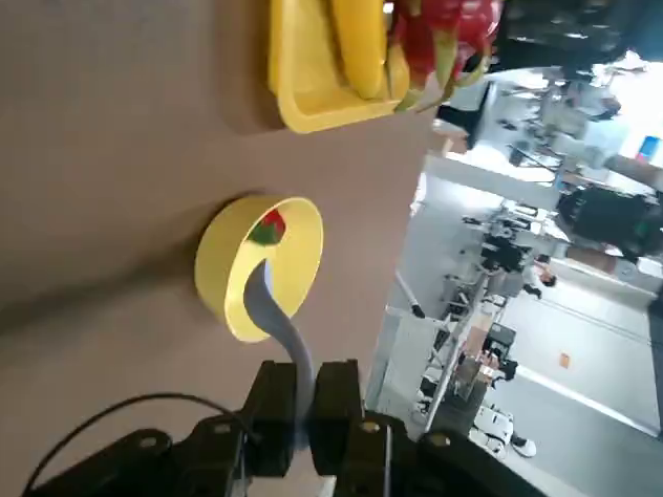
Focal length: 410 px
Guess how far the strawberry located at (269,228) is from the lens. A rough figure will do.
1 ft
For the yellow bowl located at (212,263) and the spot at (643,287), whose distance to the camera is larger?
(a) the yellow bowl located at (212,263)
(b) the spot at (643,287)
b
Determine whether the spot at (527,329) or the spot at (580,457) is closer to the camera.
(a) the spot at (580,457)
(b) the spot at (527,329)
a
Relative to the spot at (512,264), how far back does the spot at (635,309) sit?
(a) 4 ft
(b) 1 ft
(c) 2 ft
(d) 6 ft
a
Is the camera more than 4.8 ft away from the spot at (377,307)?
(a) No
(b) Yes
a
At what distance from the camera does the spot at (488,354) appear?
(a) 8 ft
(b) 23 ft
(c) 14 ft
a
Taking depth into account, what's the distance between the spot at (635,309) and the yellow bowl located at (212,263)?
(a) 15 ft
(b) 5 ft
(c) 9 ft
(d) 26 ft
d
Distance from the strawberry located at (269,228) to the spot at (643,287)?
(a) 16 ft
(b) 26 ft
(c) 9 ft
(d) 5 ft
b
